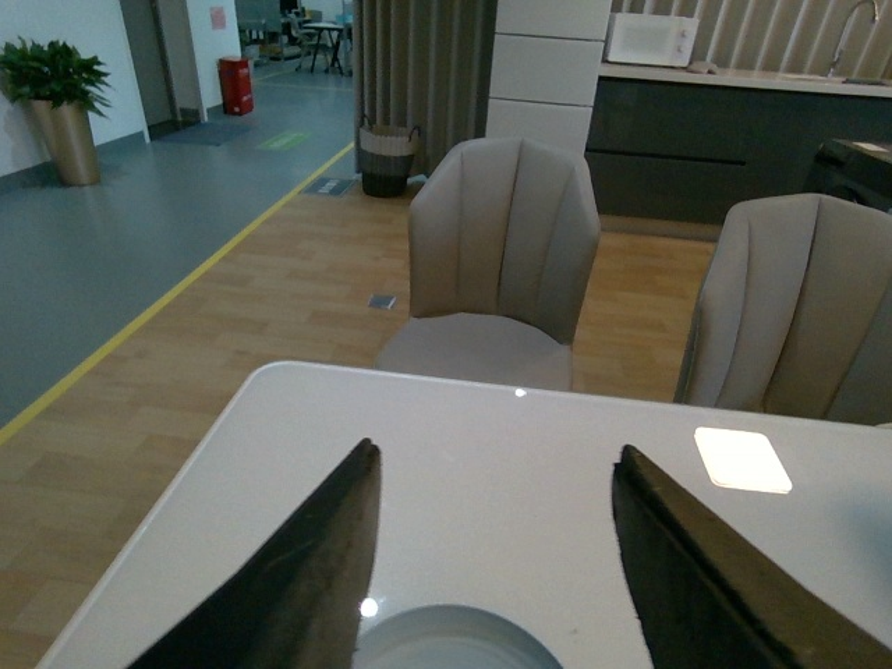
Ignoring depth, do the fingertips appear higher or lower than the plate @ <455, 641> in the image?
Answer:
Higher.
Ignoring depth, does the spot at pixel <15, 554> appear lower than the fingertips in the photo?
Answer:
Yes.
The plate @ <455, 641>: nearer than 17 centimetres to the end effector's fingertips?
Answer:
No.
